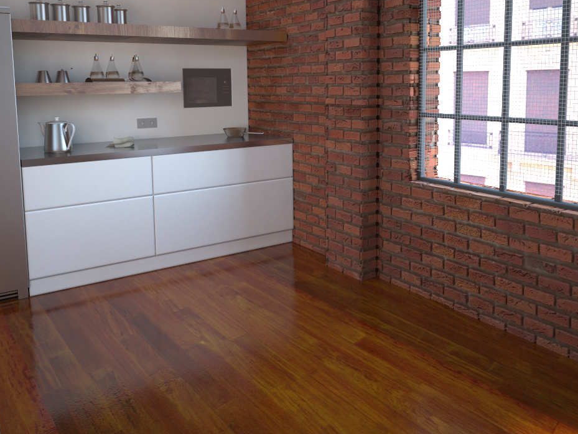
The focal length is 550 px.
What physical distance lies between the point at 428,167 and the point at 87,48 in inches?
105

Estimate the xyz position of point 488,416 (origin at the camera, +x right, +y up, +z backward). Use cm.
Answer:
(79, -78, -228)

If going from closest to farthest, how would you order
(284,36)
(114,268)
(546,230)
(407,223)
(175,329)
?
1. (546,230)
2. (175,329)
3. (407,223)
4. (114,268)
5. (284,36)

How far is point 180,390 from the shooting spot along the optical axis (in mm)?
2494

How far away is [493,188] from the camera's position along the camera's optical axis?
315cm

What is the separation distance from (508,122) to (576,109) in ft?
11.7

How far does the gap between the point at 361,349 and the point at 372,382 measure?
11.7 inches

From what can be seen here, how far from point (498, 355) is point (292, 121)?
237 cm

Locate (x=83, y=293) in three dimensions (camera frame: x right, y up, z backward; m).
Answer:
(-1.30, -0.48, -3.58)

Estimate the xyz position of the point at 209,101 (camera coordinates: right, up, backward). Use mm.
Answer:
(-692, 995, -4673)

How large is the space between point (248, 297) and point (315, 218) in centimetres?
103

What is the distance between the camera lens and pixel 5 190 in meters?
3.29

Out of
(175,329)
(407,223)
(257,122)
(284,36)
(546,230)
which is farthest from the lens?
(257,122)

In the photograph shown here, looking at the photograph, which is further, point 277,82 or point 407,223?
point 277,82

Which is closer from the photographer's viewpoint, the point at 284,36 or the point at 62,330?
the point at 62,330

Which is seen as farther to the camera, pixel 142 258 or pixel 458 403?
pixel 142 258

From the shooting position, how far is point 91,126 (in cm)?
417

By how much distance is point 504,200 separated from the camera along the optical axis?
2836 millimetres

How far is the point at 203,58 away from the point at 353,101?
168 cm

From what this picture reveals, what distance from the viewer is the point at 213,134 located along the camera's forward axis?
4.73 m

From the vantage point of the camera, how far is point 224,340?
293cm

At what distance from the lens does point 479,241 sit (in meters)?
3.04

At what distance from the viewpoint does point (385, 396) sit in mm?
2426
